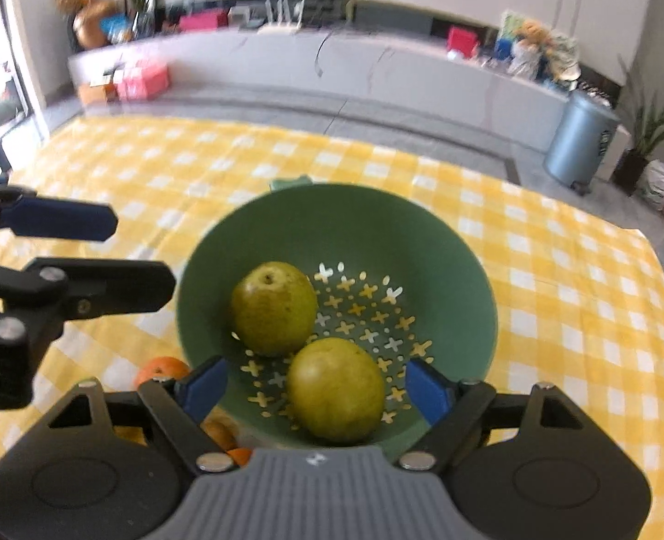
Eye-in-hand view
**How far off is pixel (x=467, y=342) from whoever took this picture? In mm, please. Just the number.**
209

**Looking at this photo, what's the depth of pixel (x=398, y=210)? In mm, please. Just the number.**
260

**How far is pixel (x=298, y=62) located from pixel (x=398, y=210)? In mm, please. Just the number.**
1507

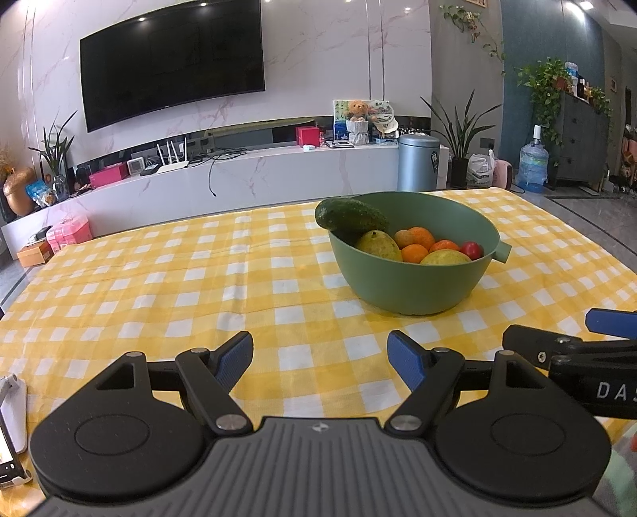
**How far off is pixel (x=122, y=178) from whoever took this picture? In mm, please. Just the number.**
1582

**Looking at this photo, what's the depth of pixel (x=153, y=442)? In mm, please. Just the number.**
49

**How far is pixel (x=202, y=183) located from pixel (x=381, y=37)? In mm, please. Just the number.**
1526

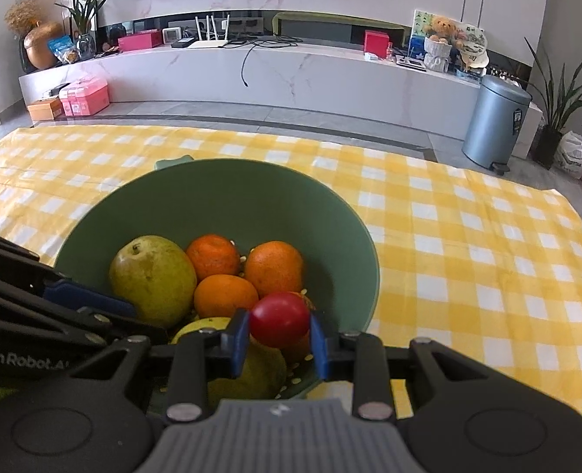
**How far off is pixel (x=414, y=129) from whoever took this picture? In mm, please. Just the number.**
1503

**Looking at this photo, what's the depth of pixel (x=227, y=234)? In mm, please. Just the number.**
268

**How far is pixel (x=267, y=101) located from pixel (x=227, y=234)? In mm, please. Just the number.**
1469

